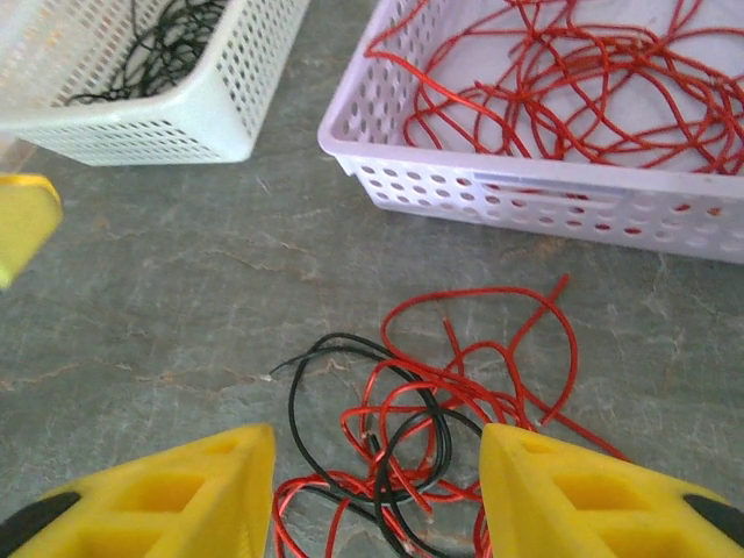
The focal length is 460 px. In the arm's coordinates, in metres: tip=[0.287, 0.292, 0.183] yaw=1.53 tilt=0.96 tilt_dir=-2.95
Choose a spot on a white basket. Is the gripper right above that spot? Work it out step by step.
White basket: at (688, 214)
Going straight down, the gripper lands at: (477, 481)
Error right in the picture ~ 0.115 m
Error up in the picture ~ 0.109 m
Picture right, in the arm's axes = (cos(yaw), sin(yaw)) = (cos(1.53), sin(1.53)) = (0.041, 0.999)
Picture up, in the arm's axes = (-sin(yaw), cos(yaw)) = (-0.999, 0.041)
Move = error right * picture right + error up * picture up = 0.115 * (0.041, 0.999) + 0.109 * (-0.999, 0.041) = (-0.104, 0.119) m
Target = tip + move = (0.287, 0.292) + (-0.104, 0.119) = (0.183, 0.411) m
Length of the move = sqrt((-0.104)**2 + 0.119**2) = 0.158 m
Lined up (within 0.02 m)? 0.158 >= 0.02, so no
